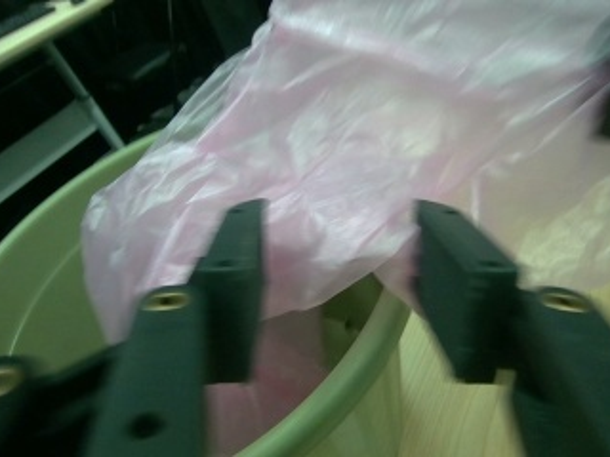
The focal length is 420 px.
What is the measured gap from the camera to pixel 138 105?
1.87 meters

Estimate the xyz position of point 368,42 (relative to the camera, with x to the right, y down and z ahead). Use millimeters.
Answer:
(24, -71, 157)

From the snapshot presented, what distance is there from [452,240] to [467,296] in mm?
15

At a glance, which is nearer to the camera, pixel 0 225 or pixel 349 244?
pixel 349 244

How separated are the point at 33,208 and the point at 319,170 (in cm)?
217.2

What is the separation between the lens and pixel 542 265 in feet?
0.42

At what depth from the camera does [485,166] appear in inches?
4.80

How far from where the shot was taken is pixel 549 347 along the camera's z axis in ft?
0.20

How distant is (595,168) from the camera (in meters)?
0.13

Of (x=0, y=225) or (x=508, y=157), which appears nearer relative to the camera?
(x=508, y=157)

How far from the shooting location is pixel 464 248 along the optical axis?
0.277 ft

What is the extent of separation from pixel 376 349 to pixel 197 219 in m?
0.08

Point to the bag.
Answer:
[380, 124]

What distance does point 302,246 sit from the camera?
0.389ft

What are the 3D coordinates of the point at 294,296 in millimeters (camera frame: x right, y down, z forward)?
(-3, 20, 121)

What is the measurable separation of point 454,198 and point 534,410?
2.79 inches

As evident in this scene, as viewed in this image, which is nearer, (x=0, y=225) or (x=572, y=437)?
(x=572, y=437)

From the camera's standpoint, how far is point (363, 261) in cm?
10.9
